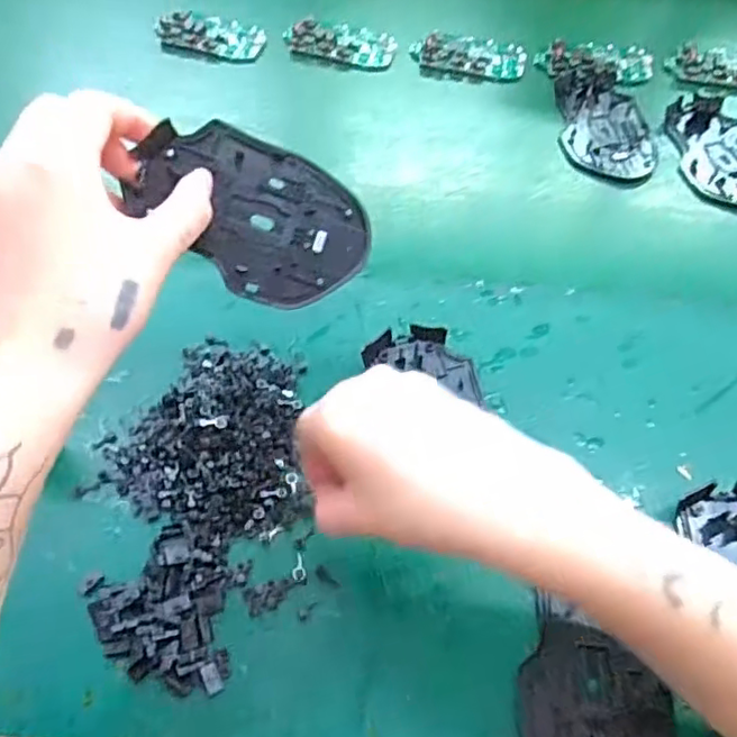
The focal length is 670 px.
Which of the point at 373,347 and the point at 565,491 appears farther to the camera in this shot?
the point at 373,347

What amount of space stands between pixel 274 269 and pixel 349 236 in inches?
1.64

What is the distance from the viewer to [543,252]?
480 mm

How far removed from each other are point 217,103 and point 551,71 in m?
0.283

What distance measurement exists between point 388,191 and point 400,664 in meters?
0.335

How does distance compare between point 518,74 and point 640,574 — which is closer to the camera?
point 640,574

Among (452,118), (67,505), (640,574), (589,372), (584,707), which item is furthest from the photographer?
(452,118)

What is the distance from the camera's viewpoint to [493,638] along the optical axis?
0.352 m

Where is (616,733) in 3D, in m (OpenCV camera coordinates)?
(0.121, 0.178, 0.330)

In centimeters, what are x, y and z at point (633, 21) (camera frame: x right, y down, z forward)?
(29.9, -39.2, 76.4)

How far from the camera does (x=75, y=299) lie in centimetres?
26.1

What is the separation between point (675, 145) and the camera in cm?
54.1

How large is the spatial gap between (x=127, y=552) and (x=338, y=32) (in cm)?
47.2

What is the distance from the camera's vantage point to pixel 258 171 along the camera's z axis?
334 millimetres

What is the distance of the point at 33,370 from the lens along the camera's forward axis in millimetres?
250

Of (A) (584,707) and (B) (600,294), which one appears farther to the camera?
(B) (600,294)

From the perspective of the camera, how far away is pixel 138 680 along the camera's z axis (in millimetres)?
341

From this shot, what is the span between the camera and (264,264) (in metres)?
0.335

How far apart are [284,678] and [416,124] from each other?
42.2 centimetres

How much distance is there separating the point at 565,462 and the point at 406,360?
0.525ft

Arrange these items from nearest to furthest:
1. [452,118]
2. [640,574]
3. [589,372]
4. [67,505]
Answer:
[640,574], [67,505], [589,372], [452,118]

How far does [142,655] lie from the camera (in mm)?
340

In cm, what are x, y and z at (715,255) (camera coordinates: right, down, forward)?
(24.8, -8.1, 48.3)
